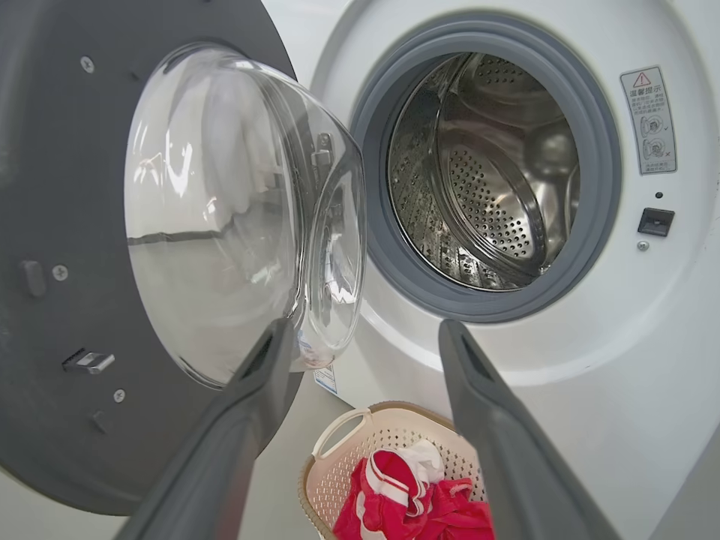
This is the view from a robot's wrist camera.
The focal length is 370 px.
Camera distance of the surface at [639, 193]? Answer in millimeters.
It's roughly 308mm from the lens.

Would you say the surface at [481, 73] sits under 400mm away from the camera?
Nope.

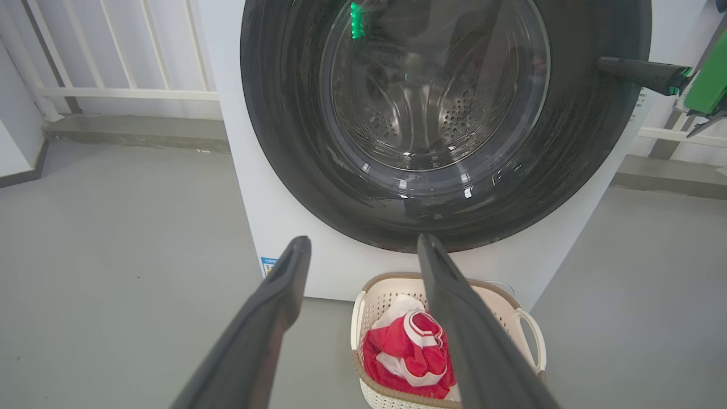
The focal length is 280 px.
Camera distance of the surface at [452, 45]? Answer in millimeters.
It's roughly 345mm from the lens.

Would you say the surface at [67, 288] sits under 330mm away from the camera?
Nope.

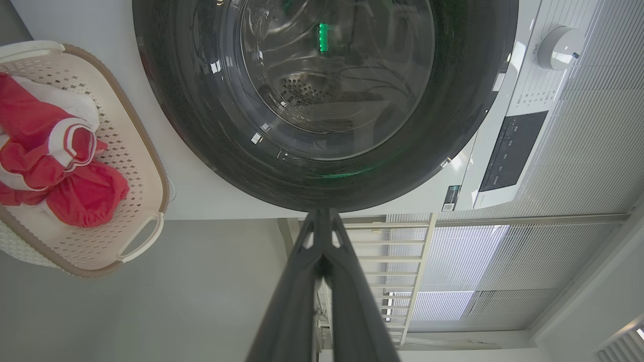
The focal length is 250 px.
Camera distance of the surface at [527, 64]? Answer in millimeters.
It's roughly 341mm from the lens.

Would you say the surface at [485, 266] sits under 3000mm away from the camera?
Yep.

